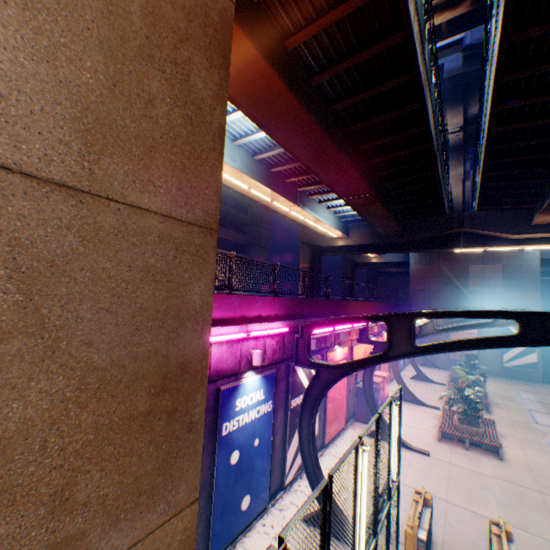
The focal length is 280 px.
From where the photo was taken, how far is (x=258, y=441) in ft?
28.6

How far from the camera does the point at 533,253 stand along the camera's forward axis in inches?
1134

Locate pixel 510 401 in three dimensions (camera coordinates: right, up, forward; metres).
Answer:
(18.32, -9.85, 21.36)

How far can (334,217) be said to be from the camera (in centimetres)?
2636

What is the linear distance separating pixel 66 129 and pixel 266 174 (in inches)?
676

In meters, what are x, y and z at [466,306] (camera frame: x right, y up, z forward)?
(21.98, -3.61, 31.61)

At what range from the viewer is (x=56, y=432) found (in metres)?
1.00

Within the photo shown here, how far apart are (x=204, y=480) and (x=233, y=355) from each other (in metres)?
3.17

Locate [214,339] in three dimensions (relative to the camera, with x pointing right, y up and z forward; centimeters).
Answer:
(-153, -163, 693)

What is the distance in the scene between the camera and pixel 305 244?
3309 centimetres

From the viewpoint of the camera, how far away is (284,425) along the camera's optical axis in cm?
1029

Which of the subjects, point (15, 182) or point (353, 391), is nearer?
point (15, 182)

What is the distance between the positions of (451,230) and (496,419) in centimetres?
1495

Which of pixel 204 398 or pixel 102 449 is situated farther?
pixel 204 398

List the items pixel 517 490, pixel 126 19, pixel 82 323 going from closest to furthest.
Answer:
pixel 82 323 < pixel 126 19 < pixel 517 490

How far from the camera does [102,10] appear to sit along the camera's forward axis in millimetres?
1124

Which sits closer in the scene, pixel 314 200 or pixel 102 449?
pixel 102 449

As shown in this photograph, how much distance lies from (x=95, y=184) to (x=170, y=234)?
38 cm

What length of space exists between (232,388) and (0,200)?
767 centimetres

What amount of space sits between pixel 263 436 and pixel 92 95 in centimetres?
988

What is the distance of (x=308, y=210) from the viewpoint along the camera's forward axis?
21.8 m

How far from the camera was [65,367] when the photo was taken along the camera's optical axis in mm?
1025

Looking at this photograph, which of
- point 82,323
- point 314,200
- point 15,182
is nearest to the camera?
point 15,182
